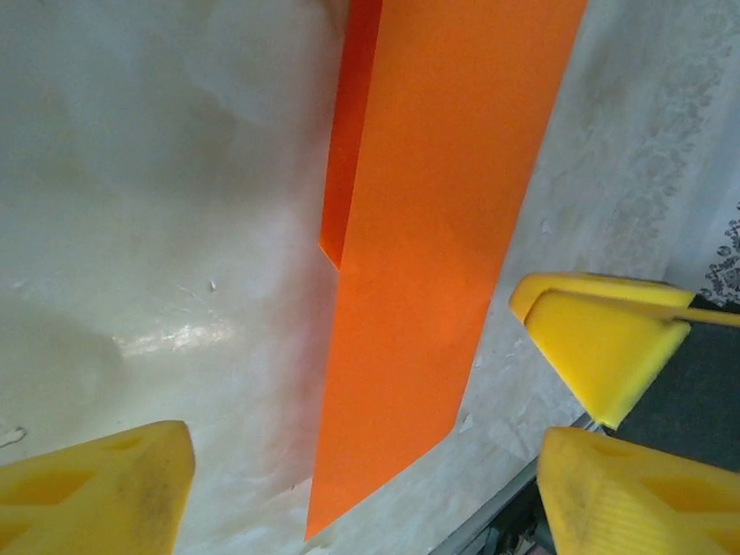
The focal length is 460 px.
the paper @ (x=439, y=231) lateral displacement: Right 2.4 cm
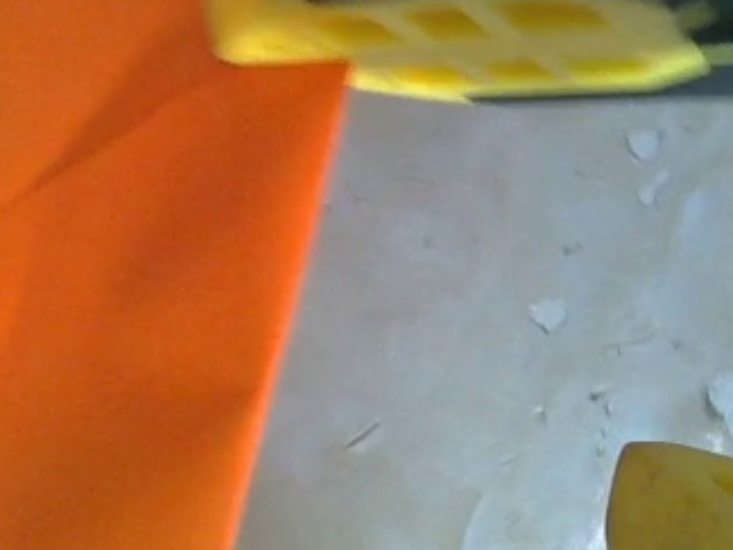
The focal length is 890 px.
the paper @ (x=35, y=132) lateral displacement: Left 3.7 cm
